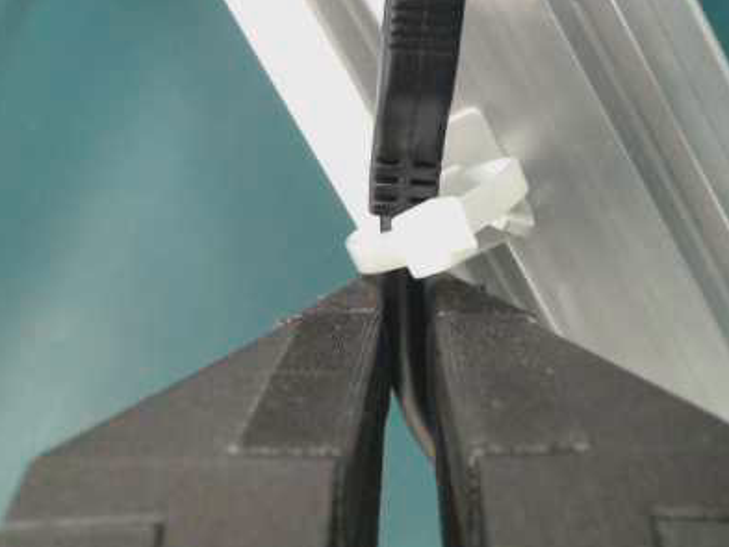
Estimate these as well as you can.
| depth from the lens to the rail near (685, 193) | 19 cm |
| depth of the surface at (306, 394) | 10 cm |
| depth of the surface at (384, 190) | 15 cm |
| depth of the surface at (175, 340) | 22 cm |
